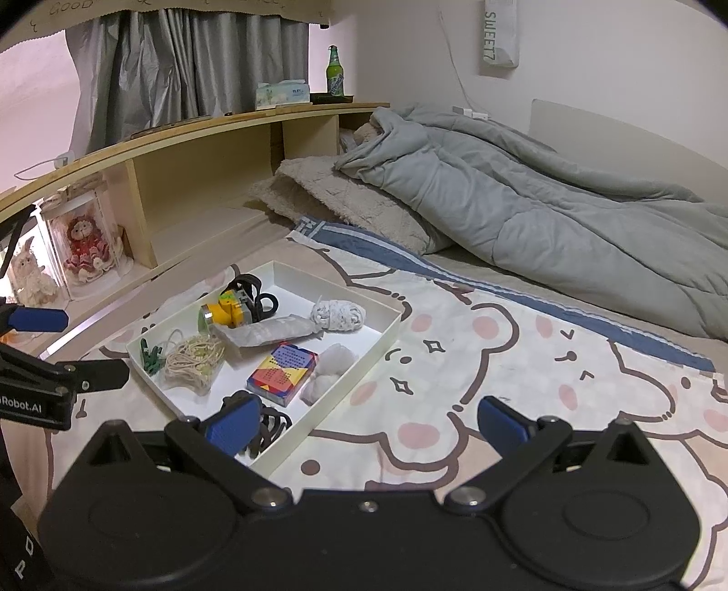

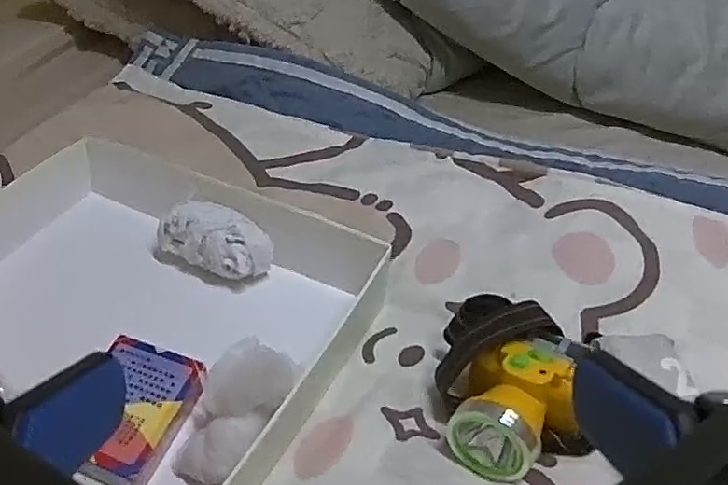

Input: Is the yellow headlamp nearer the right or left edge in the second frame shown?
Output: right
